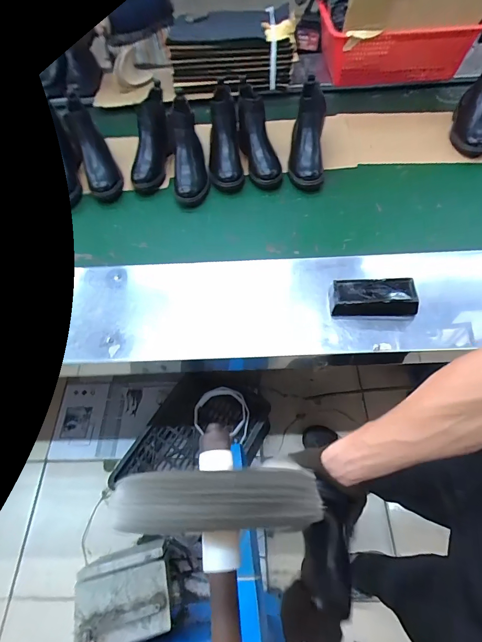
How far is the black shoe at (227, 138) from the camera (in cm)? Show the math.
Opposite edges: (217, 84), (232, 193)
Physical span parallel to the image plane ≈ 29.6 cm
Span in the image = sqrt((232 - 217)^2 + (193 - 84)^2) = 110 px
Focal length ≈ 340 px
Depth = focal length * physical span / span in the image = 340 * 29.6 / 110 = 91.5 cm
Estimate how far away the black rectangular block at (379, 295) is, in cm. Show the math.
Opposite edges: (329, 299), (418, 299)
Physical span parallel to the image plane ≈ 17.3 cm
Span in the image = 418 - 329 = 89 px
Depth = focal length * physical span / span in the image = 340 * 17.3 / 89 = 66.1 cm
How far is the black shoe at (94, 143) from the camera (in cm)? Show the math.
Opposite edges: (71, 93), (113, 202)
Physical span parallel to the image plane ≈ 30.4 cm
Span in the image = sqrt((113 - 71)^2 + (202 - 93)^2) = 117 px
Depth = focal length * physical span / span in the image = 340 * 30.4 / 117 = 88.3 cm
